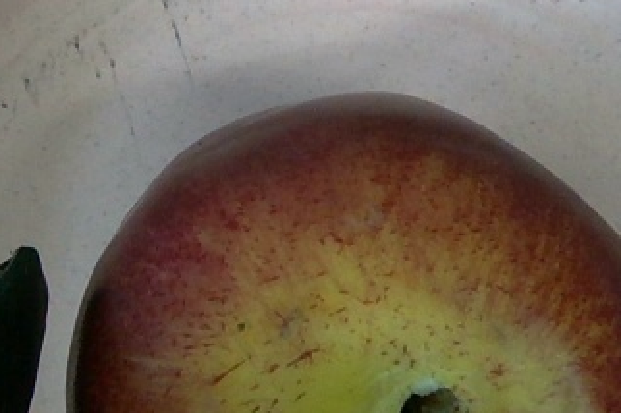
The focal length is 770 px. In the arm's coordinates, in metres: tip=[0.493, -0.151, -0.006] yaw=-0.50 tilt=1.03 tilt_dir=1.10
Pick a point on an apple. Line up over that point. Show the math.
Apple: pixel (365, 348)
Where the gripper would land: (347, 281)
Gap right in the image ≈ 0.000 m
Gap up in the image ≈ -0.013 m
Image right, in the arm's axes = (cos(yaw), sin(yaw)) = (cos(-0.50), sin(-0.50)) = (0.878, -0.479)
Image up, in the arm's axes = (-sin(yaw), cos(yaw)) = (0.479, 0.878)
Move = gap right × image right + gap up × image up = 0.000 × (0.878, -0.479) + (-0.013) × (0.479, 0.878) = (-0.006, -0.011) m
Target = tip + move = (0.493, -0.151) + (-0.006, -0.011) = (0.487, -0.162) m
Length of the move = √((-0.006)² + (-0.011)²) = 0.013 m
Lined up before the move (within 0.02 m)? 0.013 < 0.02, so yes
